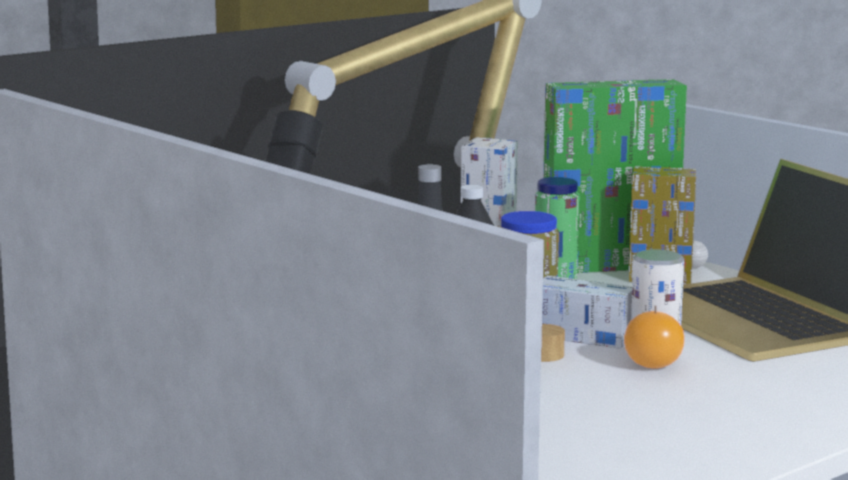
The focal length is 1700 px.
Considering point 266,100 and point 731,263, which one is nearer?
point 266,100

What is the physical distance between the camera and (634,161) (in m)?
2.566

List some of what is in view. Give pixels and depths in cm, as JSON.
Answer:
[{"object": "can", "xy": [657, 283], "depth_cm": 221.0}]

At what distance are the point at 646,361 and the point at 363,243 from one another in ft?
1.983

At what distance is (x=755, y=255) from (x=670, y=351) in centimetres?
43.7

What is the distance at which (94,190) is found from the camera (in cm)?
206.2

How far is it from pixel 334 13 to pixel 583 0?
1.569 m

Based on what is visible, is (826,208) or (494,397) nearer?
(494,397)

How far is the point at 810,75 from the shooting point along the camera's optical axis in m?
5.662

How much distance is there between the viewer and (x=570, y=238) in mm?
2509

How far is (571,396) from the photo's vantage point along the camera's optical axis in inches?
81.29

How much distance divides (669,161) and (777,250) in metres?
0.221

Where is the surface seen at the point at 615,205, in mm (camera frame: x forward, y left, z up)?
(2577, -291, 52)

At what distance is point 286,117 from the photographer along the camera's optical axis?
2495 millimetres

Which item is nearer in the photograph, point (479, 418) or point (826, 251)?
point (479, 418)

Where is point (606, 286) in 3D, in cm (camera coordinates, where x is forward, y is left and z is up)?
(227.6, -24.5, -6.2)

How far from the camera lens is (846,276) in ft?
7.688

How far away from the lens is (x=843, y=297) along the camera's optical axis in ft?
7.671
